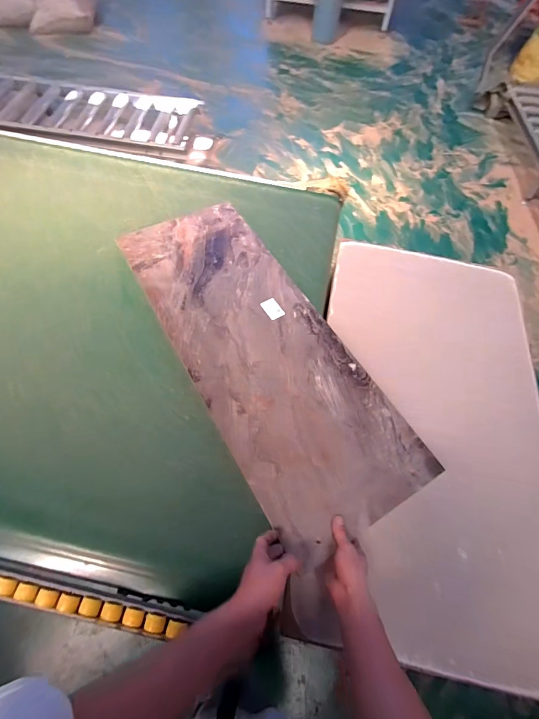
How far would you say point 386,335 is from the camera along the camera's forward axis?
0.954m

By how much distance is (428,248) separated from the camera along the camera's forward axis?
2.309m

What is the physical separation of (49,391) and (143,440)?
25.8cm

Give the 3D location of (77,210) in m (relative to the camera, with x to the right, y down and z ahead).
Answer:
(-0.589, -0.457, 1.048)

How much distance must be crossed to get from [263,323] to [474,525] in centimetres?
66.4

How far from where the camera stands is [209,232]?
1.006 meters

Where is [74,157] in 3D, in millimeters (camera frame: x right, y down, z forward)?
(-653, -678, 1148)

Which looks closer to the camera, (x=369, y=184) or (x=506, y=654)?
(x=506, y=654)

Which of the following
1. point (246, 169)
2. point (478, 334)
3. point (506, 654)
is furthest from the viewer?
point (246, 169)

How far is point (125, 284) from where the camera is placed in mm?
913

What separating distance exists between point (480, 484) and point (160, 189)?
1198 millimetres

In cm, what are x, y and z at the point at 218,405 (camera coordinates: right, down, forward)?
(-11.3, 10.2, 75.7)

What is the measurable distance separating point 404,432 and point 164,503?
1.727 feet

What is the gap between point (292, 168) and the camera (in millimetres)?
2479

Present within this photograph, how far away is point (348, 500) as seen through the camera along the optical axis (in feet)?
2.232

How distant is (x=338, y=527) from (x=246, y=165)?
8.206 feet

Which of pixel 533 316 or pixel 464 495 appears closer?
pixel 464 495

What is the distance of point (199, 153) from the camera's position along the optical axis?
2456 mm

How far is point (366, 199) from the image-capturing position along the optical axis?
2.386 meters

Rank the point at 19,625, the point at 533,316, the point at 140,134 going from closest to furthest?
1. the point at 19,625
2. the point at 533,316
3. the point at 140,134

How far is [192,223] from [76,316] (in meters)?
0.421

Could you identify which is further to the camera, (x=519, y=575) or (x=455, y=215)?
(x=455, y=215)

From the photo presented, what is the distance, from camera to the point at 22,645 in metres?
1.249
